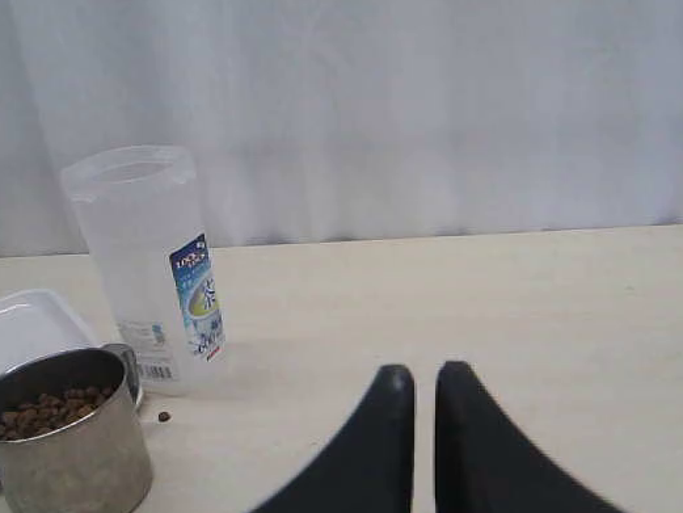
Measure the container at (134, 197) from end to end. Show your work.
Real size ≈ 18.0 cm
Endpoints: (118, 150), (208, 379)
Size in pixels = √((208 − 118)² + (379 − 150)²) = 246 px
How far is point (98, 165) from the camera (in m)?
0.454
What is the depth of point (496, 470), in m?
0.079
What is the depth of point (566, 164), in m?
0.689
